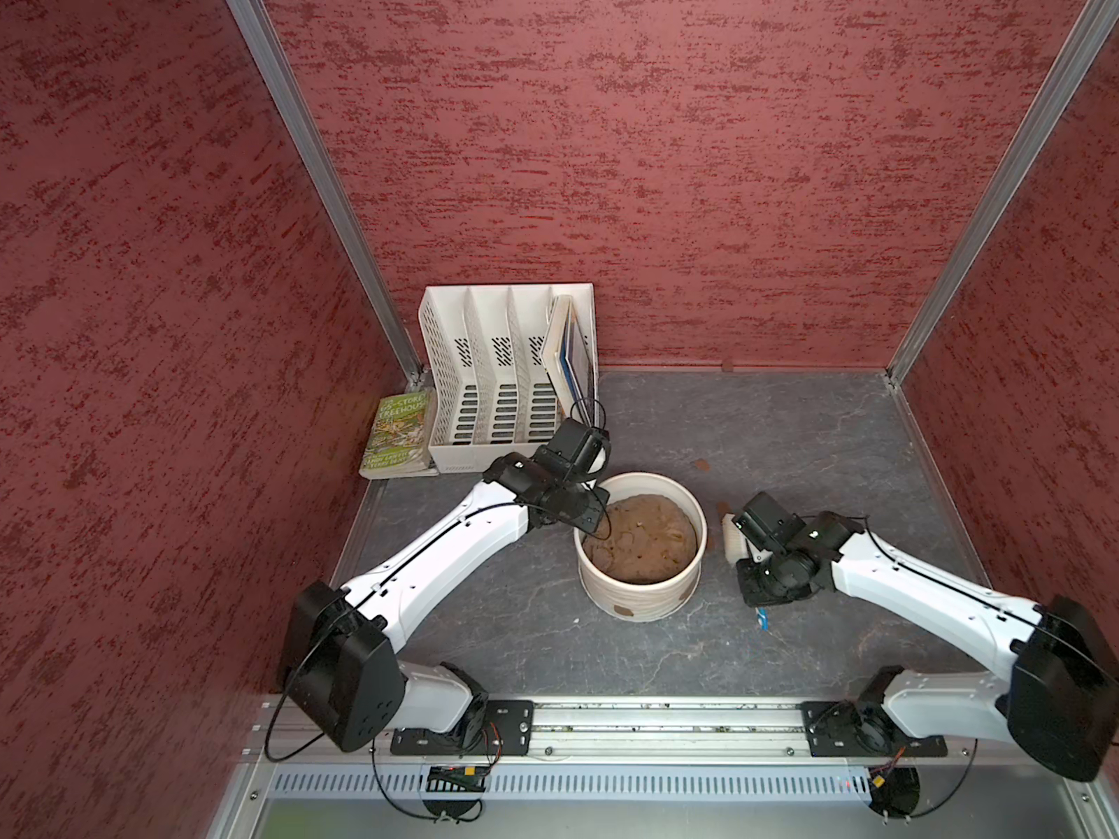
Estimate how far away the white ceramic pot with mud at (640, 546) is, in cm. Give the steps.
True size ≈ 23.9 cm
Edge pixels: (640, 470), (640, 621)
Apparent size = 621 − 470 = 151 px
Focal length ≈ 510 px
Distance from the camera = focal length × true size ÷ apparent size = 510 × 23.9 ÷ 151 = 80.7 cm
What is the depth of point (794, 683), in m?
0.803
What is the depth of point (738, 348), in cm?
123.3
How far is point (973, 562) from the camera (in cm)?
98.2
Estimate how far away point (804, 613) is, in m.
0.872
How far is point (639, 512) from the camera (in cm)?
86.3
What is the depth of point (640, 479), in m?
0.836
